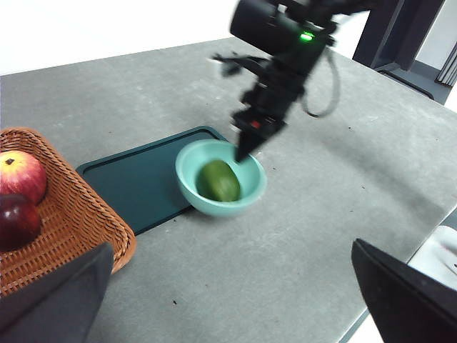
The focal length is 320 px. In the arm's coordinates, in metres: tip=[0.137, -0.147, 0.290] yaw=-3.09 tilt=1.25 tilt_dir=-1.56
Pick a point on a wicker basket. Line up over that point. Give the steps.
Wicker basket: at (78, 221)
Spot straight below the gripper: below the image
Offset right in the image ≈ -0.172 m
Offset up in the image ≈ 0.209 m
Image right, in the arm's axes = (cos(yaw), sin(yaw)) = (cos(-3.09), sin(-3.09)) = (-0.999, -0.052)
Image up, in the arm's axes = (-sin(yaw), cos(yaw)) = (0.052, -0.999)
Move = offset right × image right + offset up × image up = -0.172 × (-0.999, -0.052) + 0.209 × (0.052, -0.999) = (0.183, -0.200) m
New position = tip + move = (0.137, -0.147) + (0.183, -0.200) = (0.320, -0.347) m
Length of the move = √(0.183² + (-0.200)²) = 0.271 m
Lined up already (within 0.02 m)? 0.271 ≥ 0.02, so no
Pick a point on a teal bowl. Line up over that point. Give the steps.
Teal bowl: at (198, 153)
Spot straight below the gripper: below the image
Offset right in the image ≈ -0.031 m
Offset up in the image ≈ 0.334 m
Image right, in the arm's axes = (cos(yaw), sin(yaw)) = (cos(-3.09), sin(-3.09)) = (-0.999, -0.052)
Image up, in the arm's axes = (-sin(yaw), cos(yaw)) = (0.052, -0.999)
Move = offset right × image right + offset up × image up = -0.031 × (-0.999, -0.052) + 0.334 × (0.052, -0.999) = (0.048, -0.332) m
New position = tip + move = (0.137, -0.147) + (0.048, -0.332) = (0.185, -0.479) m
Length of the move = √(0.048² + (-0.332)²) = 0.335 m
Lined up already (within 0.02 m)? 0.335 ≥ 0.02, so no
